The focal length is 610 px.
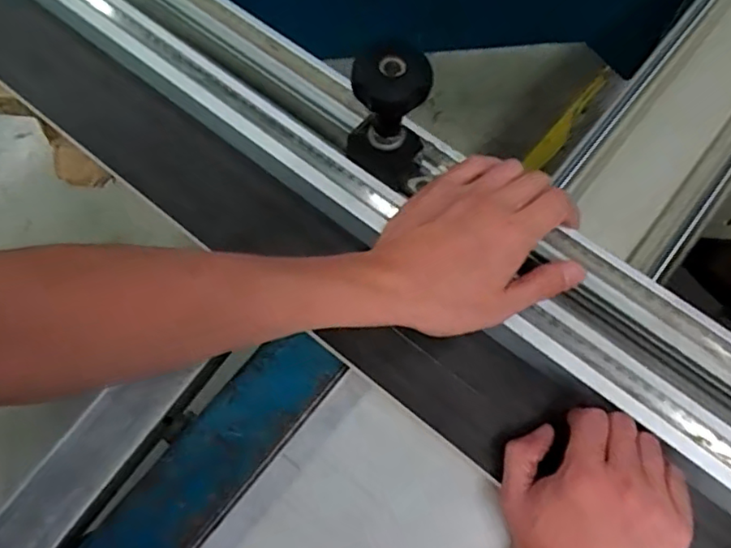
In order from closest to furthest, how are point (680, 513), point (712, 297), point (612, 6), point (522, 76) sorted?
1. point (680, 513)
2. point (712, 297)
3. point (612, 6)
4. point (522, 76)

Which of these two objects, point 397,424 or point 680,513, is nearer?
point 680,513

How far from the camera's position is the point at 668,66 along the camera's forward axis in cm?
70.5

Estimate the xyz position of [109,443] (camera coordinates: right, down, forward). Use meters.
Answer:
(-0.194, 0.128, 0.461)

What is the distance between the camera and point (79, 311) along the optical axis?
13.15 inches

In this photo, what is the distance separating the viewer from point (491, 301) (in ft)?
1.26

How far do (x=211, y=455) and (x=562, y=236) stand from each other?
300 millimetres

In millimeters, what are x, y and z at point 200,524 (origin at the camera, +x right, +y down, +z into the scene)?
(-118, 179, 436)

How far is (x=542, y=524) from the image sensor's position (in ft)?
1.22

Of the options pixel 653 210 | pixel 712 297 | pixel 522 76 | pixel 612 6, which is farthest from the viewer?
pixel 522 76

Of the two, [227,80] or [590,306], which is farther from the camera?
[227,80]

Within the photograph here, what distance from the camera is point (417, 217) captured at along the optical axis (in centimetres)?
40.8

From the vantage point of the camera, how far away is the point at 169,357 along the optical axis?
359 millimetres

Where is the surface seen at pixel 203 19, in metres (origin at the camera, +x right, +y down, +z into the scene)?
(-0.141, -0.221, 0.529)

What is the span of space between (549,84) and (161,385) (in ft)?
5.05

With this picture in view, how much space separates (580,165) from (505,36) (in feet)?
2.50

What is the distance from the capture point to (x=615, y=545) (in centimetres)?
35.6

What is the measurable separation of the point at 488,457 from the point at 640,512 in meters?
0.11

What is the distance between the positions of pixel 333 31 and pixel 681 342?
1098mm

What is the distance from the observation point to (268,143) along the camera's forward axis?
493 millimetres

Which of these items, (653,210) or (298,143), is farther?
(653,210)

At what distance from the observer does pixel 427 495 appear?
428 millimetres
